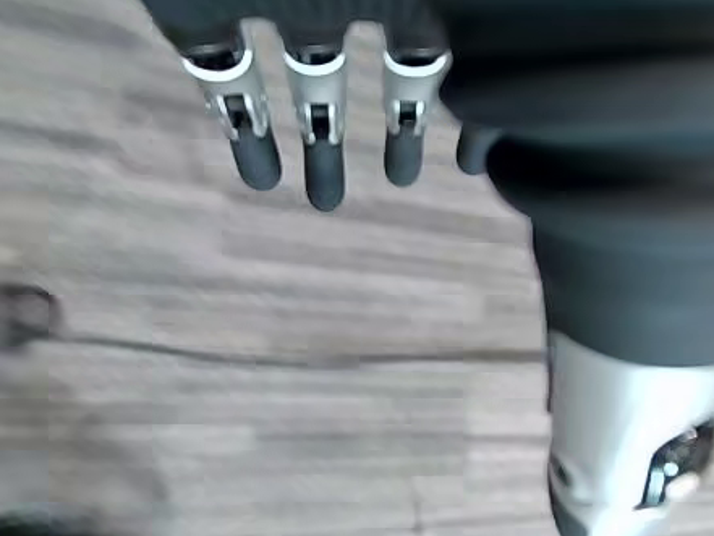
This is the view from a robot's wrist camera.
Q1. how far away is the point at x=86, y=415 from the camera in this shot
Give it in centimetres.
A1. 53.5 centimetres

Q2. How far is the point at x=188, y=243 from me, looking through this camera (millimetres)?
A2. 584 millimetres

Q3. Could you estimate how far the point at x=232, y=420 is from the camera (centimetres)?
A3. 59.8 centimetres

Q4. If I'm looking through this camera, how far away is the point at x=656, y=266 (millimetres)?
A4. 59 millimetres

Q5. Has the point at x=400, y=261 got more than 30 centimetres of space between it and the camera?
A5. Yep

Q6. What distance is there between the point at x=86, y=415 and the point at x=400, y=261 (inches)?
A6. 16.7 inches

